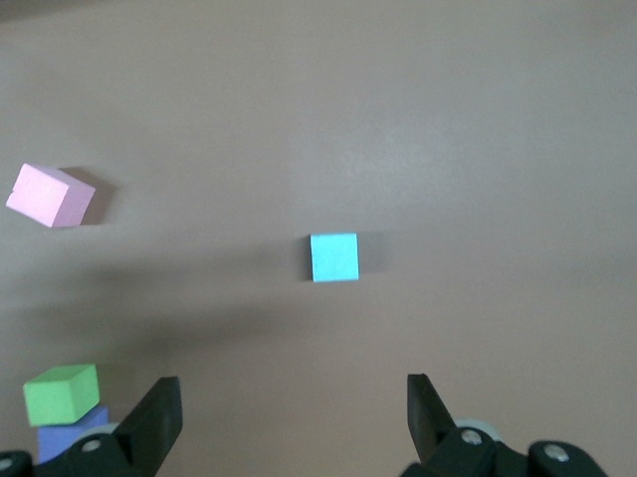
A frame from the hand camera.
To drag the pink block near (x=50, y=196) toward the middle of the image, which side of it do you hold, right or left?
Answer:
right
Is the pink block near (x=50, y=196)'s center x pixel coordinate greater than the light blue cube near (x=334, y=250)'s?
Answer:
no
If the arm on the image's left takes whichever of the two is further left, which does it take, the purple block near (x=56, y=439) or the light blue cube near (x=334, y=250)?
Answer:
the purple block
If the photo is revealed on screen with a downward wipe, which of the purple block near (x=56, y=439) or the pink block near (x=50, y=196) shows up first?
Answer:
the pink block
